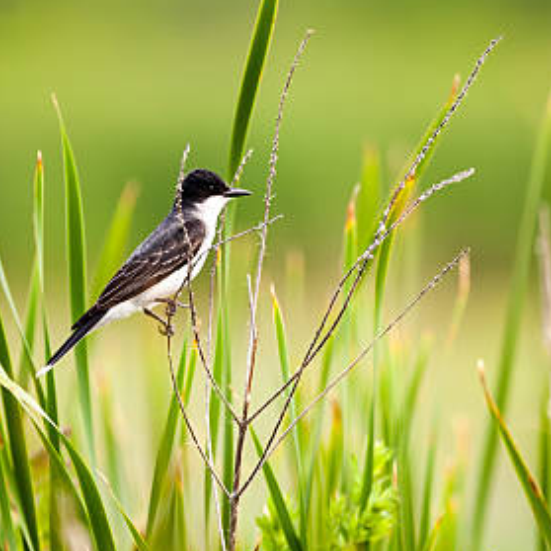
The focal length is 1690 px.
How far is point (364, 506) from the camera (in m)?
1.260
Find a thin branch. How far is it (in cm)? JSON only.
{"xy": [261, 239], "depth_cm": 112.3}
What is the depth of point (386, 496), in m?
1.268
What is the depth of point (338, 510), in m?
1.267
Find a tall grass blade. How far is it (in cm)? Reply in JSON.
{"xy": [512, 316], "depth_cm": 131.3}
